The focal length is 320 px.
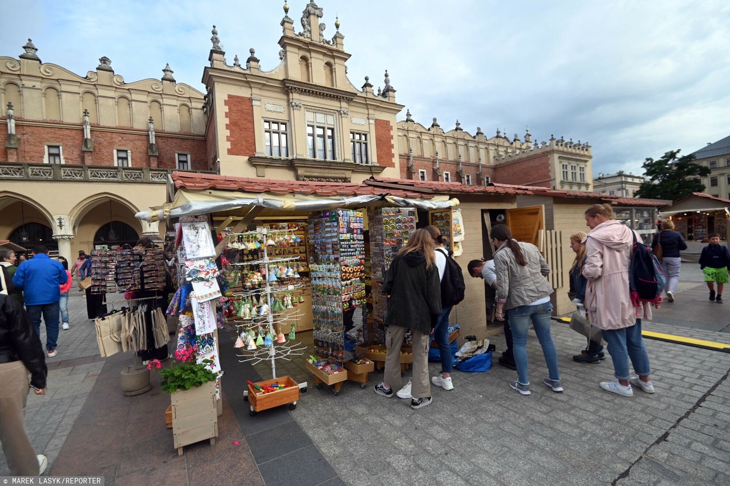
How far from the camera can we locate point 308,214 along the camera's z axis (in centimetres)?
515

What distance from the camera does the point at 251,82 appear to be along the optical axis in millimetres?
16812

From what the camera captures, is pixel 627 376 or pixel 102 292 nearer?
pixel 627 376

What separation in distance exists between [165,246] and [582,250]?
294 inches

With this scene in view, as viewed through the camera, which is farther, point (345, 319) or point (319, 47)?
point (319, 47)

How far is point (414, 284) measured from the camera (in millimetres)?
3516

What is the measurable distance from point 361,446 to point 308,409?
0.97 m

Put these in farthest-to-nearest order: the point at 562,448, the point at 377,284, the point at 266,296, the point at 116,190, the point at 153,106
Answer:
1. the point at 153,106
2. the point at 116,190
3. the point at 377,284
4. the point at 266,296
5. the point at 562,448

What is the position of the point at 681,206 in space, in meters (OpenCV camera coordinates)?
(15.08, -1.72, 15.32)

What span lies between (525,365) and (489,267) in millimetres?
1245

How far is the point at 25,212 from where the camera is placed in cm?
1747

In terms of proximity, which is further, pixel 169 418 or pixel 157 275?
pixel 157 275

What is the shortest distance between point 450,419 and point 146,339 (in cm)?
403

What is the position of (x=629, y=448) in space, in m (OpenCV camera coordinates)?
(2.28, 1.77, 2.77)

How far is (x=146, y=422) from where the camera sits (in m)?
3.60

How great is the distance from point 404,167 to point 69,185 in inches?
948

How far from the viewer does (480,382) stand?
164 inches

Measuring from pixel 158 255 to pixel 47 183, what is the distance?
15.2 meters

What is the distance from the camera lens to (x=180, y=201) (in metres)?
3.33

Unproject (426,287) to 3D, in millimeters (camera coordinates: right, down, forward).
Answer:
(676, 487, 3551)

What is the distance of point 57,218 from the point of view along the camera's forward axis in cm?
1483

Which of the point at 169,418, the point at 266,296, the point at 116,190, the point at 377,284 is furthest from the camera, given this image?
the point at 116,190

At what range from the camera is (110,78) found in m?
19.7
